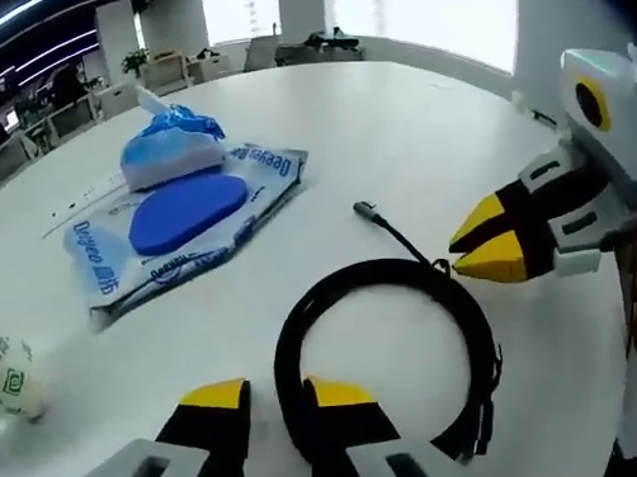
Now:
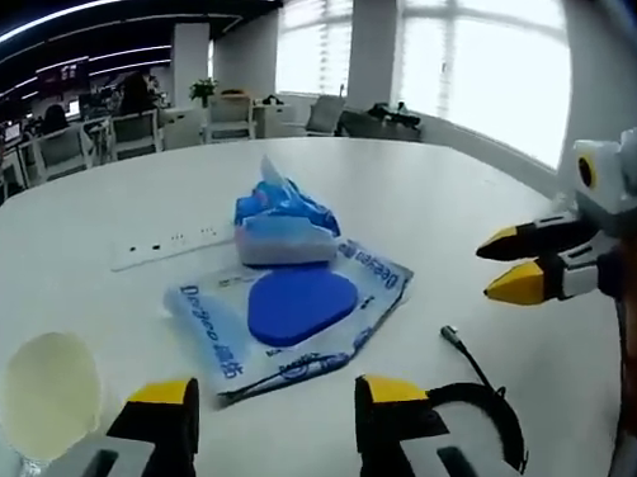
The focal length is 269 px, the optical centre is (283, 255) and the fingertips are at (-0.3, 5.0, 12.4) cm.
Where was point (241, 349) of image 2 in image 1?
[120, 266]
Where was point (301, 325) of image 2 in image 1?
[179, 229]
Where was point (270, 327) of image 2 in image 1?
[149, 239]
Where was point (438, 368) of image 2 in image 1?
[349, 246]
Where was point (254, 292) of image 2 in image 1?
[138, 212]
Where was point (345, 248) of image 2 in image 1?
[240, 151]
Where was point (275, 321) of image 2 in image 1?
[154, 232]
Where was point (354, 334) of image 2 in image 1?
[237, 226]
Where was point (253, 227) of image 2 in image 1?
[132, 153]
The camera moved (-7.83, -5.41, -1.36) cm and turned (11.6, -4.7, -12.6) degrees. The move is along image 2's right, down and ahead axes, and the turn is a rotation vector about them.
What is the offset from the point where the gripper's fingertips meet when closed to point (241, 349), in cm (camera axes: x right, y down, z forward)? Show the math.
In image 1: (120, 266)
Lens distortion: too large to triangulate
Depth by eye: about 19.7 cm
Right of the camera: about -3.3 cm
Down from the camera: about 7.3 cm
Offset = (right, down, depth) - fingertips = (-3.3, 7.3, 19.7) - (-0.3, 5.0, 12.4) = (-3.0, 2.3, 7.3) cm
Between the fingers? no
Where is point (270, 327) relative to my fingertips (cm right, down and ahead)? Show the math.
In image 1: (149, 239)
Lens distortion: too large to triangulate
Depth by eye: about 21.5 cm
Right of the camera: about -1.1 cm
Down from the camera: about 5.9 cm
Offset = (right, down, depth) - fingertips = (-1.1, 5.9, 21.5) - (-0.3, 5.0, 12.4) = (-0.8, 0.9, 9.1) cm
Between the fingers? no
